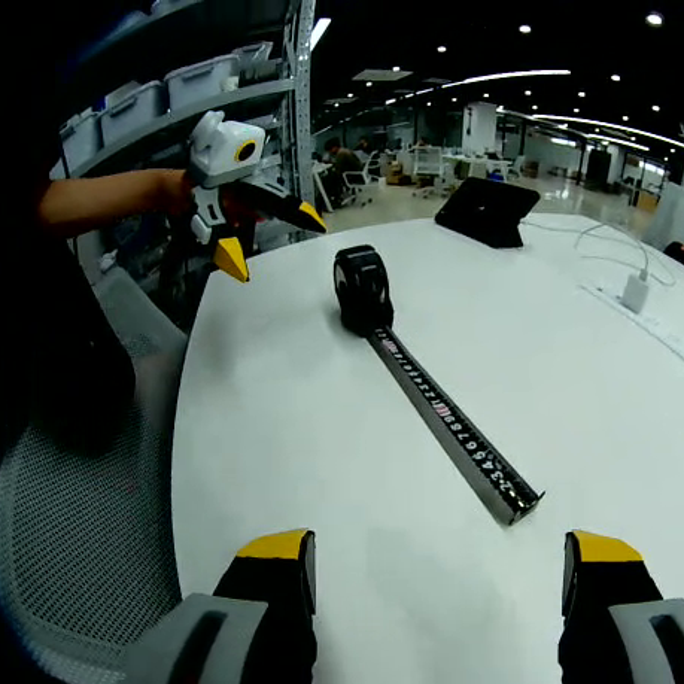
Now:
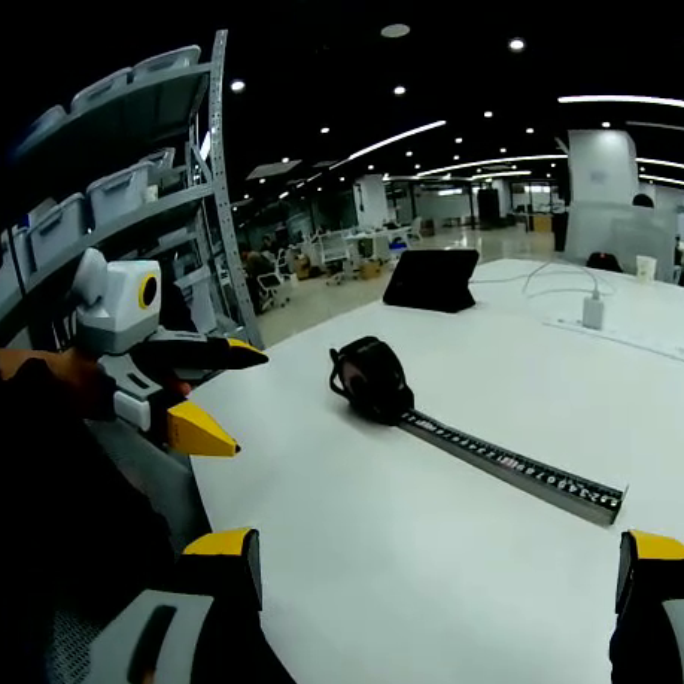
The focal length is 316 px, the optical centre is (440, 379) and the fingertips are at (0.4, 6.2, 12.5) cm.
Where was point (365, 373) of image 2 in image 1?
[348, 279]
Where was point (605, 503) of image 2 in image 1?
[512, 499]
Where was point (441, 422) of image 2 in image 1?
[406, 347]
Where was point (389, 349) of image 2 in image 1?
[380, 262]
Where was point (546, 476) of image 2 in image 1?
[468, 439]
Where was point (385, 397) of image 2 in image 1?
[360, 306]
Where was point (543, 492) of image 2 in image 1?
[458, 455]
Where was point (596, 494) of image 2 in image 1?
[509, 483]
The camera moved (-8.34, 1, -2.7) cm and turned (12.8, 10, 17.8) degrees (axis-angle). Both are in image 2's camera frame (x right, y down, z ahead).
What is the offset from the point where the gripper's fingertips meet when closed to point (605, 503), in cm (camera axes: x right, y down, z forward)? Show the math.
Match in image 1: (512, 499)
Lens distortion: too large to triangulate
Depth ≈ 20.2 cm
Right of the camera ≈ 12.5 cm
Down from the camera ≈ 9.4 cm
Offset = (right, down, depth) − fingertips = (12.5, 9.4, 20.2) − (0.4, 6.2, 12.5) = (12.1, 3.2, 7.7) cm
Would the fingertips close on that exact spot? no
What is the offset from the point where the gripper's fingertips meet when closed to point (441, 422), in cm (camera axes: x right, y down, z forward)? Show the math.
Match in image 1: (406, 347)
Lens distortion: small
With the camera's turn undone = (406, 347) rotated by (-12.8, -10, -17.8) degrees = (351, 438)
Disparity in x = 351 − 441 = -90 px
Pixels from centre = 351 − 440 = -89 px
Depth = (focal length × move right − pixels from centre × move ahead) / disparity = (316 × (-8.34) − (-89) × (-2.7)) / (-90) = (-2635.44 − 240.3) / (-90) = -2875.74 / (-90) = 32.0 cm
Right of the camera = (x − centre x) × depth / focal length = (441 − 440) × 32.0 / 316 = 0.1 cm
Down from the camera = (y − centre y) × depth / focal length = (422 − 379) × 32.0 / 316 = 4.4 cm
Offset = (right, down, depth) − fingertips = (0.1, 4.4, 32.0) − (0.4, 6.2, 12.5) = (-0.3, -1.8, 19.5) cm
Would the fingertips close on that exact spot? no
